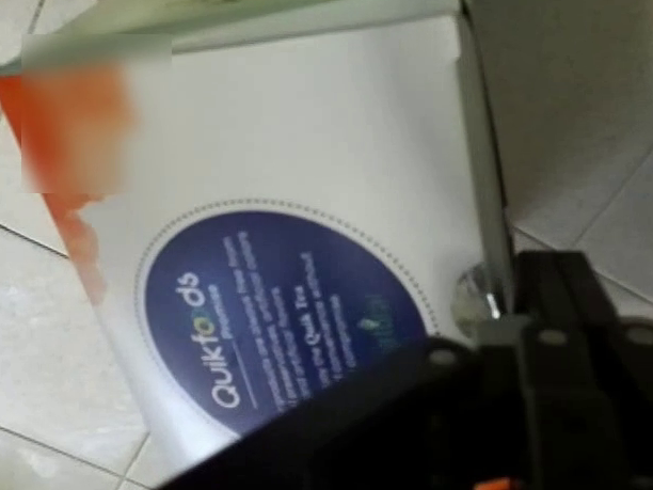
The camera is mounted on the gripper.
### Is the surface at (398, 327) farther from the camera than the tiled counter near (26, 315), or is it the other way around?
the tiled counter near (26, 315)

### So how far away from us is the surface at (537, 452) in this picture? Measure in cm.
approx. 9.1 cm

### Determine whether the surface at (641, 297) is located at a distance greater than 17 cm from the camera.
yes

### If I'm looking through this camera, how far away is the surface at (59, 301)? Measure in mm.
approx. 351 mm

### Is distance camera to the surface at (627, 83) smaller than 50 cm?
yes

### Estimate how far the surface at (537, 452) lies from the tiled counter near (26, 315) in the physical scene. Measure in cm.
approx. 30.8 cm

